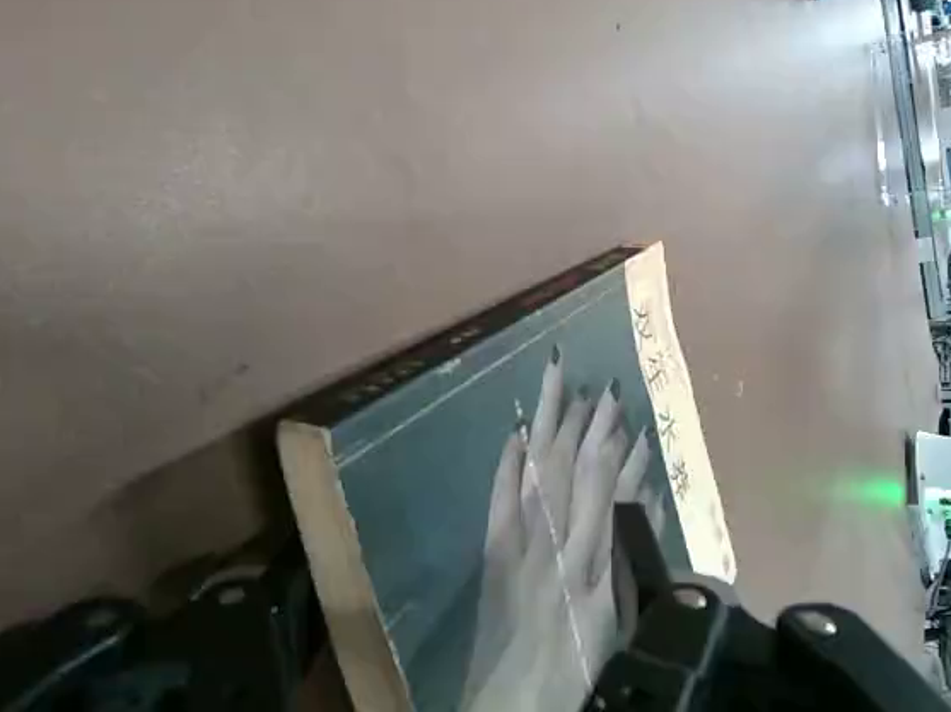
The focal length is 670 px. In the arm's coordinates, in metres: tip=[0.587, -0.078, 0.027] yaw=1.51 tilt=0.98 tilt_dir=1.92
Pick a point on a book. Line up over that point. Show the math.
Book: at (501, 526)
Going straight down, the gripper lands at: (483, 526)
Offset right in the image ≈ 0.006 m
Offset up in the image ≈ -0.001 m
Image right, in the arm's axes = (cos(yaw), sin(yaw)) = (cos(1.51), sin(1.51)) = (0.061, 0.998)
Image up, in the arm's axes = (-sin(yaw), cos(yaw)) = (-0.998, 0.061)
Move = offset right × image right + offset up × image up = 0.006 × (0.061, 0.998) + (-0.001) × (-0.998, 0.061) = (0.001, 0.006) m
New position = tip + move = (0.587, -0.078) + (0.001, 0.006) = (0.588, -0.072) m
Length of the move = √(0.001² + 0.006²) = 0.006 m
Lined up before moving (within 0.02 m)? 0.006 < 0.02, so yes
